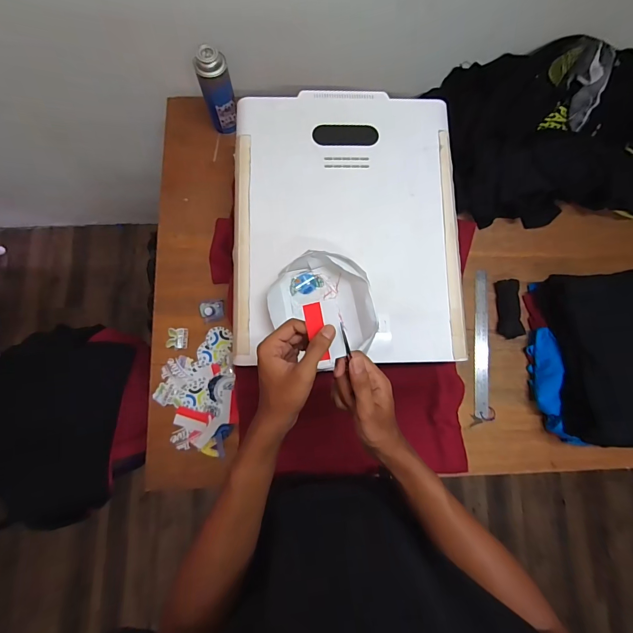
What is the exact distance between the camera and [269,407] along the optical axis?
374 millimetres

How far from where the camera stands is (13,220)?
150.4 centimetres

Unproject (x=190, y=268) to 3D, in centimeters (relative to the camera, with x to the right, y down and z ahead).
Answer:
(-27.6, -10.5, 74.4)

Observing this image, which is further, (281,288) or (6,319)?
(6,319)

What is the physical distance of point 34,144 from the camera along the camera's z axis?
4.176 ft

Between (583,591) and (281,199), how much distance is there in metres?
1.96

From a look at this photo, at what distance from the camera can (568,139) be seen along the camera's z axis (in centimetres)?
73.4

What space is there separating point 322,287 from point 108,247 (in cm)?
137.2

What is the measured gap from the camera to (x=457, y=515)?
38.8 cm

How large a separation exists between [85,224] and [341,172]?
4.776 ft

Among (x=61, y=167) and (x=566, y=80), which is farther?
(x=61, y=167)

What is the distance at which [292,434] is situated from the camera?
2.273 feet

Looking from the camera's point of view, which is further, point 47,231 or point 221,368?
point 47,231

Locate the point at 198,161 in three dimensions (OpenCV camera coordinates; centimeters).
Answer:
(-27.7, -36.3, 79.7)

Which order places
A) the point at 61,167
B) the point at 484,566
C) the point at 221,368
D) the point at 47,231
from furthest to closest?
the point at 47,231 → the point at 61,167 → the point at 221,368 → the point at 484,566

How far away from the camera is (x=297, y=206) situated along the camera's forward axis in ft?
1.99

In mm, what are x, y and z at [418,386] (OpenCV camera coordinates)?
(203, 140, 680)

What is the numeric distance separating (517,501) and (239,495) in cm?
153.5

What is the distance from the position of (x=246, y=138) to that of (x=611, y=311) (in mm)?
856

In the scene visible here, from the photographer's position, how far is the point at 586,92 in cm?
71.1

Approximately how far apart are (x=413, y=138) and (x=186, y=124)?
53.4 cm

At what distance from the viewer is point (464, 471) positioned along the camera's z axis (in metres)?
0.69

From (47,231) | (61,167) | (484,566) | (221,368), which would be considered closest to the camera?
(484,566)
